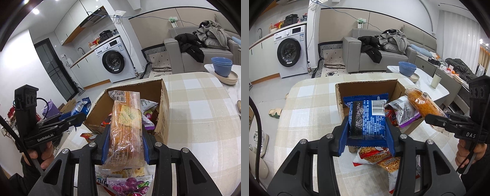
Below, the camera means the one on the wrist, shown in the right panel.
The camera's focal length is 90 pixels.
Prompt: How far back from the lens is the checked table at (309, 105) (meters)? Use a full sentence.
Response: The checked table at (309, 105) is at a depth of 0.389 m.

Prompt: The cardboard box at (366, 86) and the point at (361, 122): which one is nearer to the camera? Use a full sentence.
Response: Weighing the cardboard box at (366, 86) against the point at (361, 122) for camera distance, the nearer is the point at (361, 122).

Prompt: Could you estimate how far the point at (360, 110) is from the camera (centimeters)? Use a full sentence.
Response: The estimated depth of the point at (360, 110) from the camera is 11.3 cm.

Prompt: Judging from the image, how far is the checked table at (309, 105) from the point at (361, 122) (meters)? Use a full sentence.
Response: The checked table at (309, 105) and the point at (361, 122) are 0.399 m apart.

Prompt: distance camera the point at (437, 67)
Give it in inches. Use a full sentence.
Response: The depth of the point at (437, 67) is 52.2 in.

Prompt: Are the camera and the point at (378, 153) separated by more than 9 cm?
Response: Yes.

